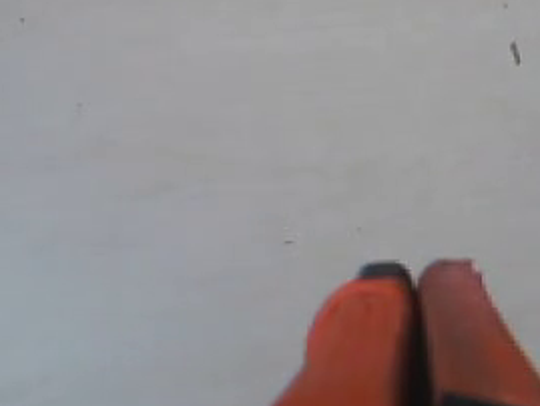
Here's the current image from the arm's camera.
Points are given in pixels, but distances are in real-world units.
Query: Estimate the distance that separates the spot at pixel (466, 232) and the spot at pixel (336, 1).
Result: Around 96 millimeters
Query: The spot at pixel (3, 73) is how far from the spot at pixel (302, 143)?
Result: Around 106 millimeters
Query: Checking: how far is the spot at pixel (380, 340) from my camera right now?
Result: Around 97 millimeters
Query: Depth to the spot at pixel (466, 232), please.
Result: Around 323 millimeters
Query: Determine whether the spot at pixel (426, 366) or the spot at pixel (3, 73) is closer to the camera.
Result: The spot at pixel (426, 366)
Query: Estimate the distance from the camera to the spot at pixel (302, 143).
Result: Around 337 millimeters
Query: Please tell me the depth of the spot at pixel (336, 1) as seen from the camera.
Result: Around 350 millimeters
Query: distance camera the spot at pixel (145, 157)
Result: Around 342 millimeters
